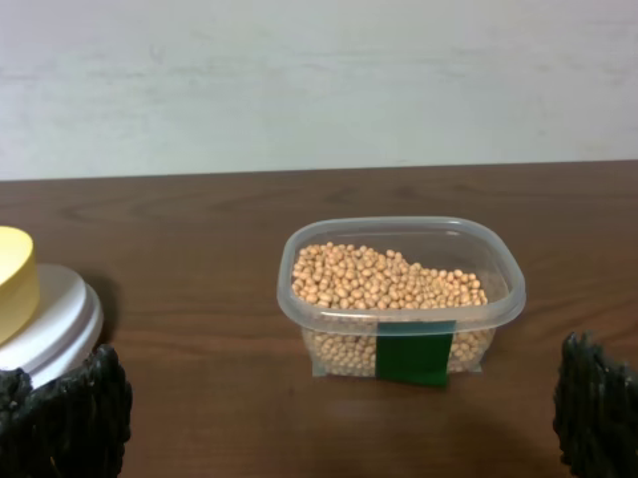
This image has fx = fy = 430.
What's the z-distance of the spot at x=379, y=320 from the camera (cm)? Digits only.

24.3

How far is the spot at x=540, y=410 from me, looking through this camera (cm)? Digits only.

26.8

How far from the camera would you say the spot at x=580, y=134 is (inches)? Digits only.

22.5

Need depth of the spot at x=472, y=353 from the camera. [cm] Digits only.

27.5

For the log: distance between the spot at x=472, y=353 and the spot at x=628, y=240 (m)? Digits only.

0.272

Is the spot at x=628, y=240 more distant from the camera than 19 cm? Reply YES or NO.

YES.

